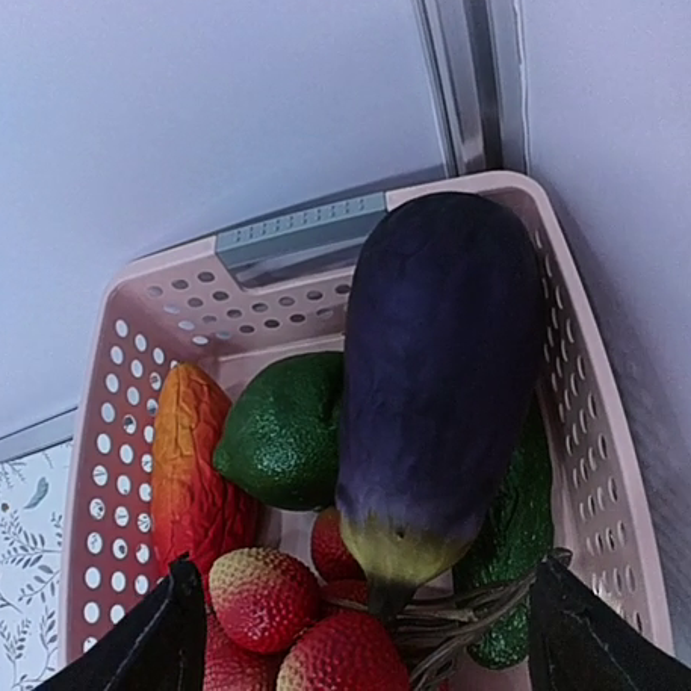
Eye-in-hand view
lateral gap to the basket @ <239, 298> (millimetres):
59 left
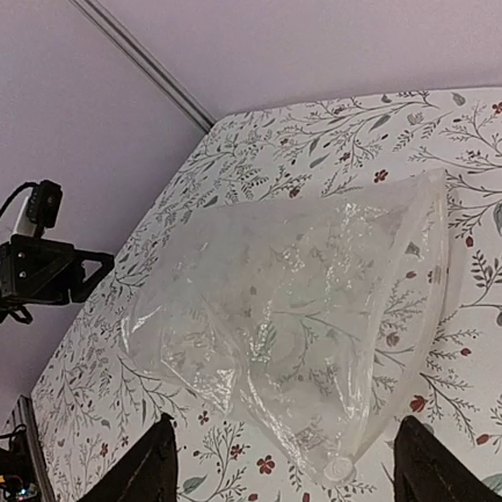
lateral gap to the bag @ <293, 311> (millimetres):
13 right
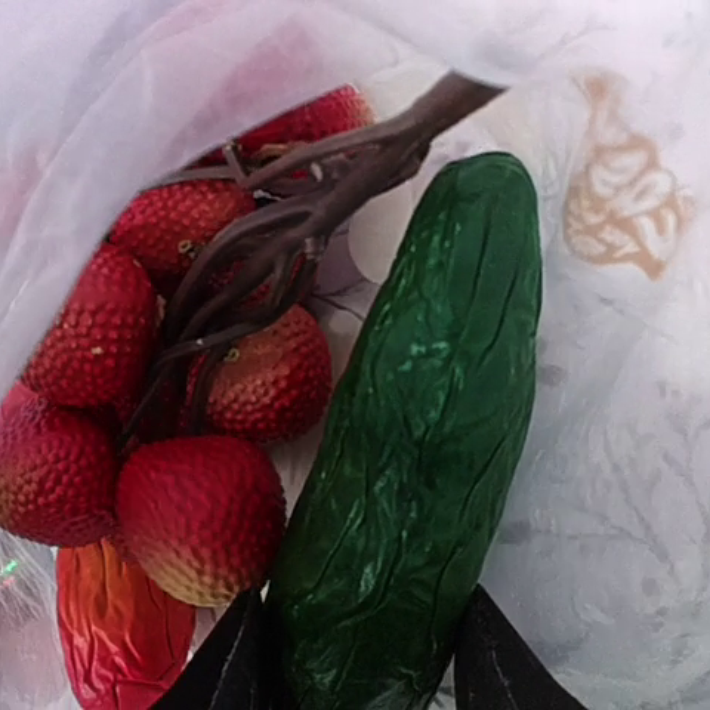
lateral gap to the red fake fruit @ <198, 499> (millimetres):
31 left
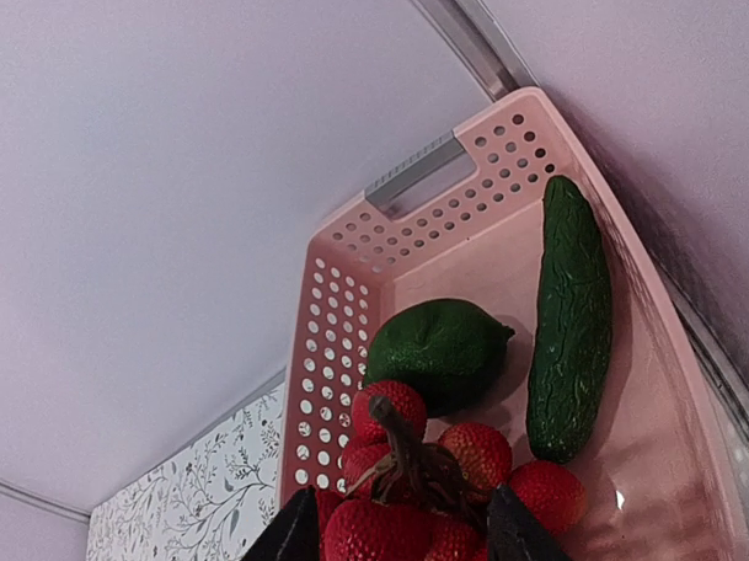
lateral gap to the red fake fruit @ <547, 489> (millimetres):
60 right
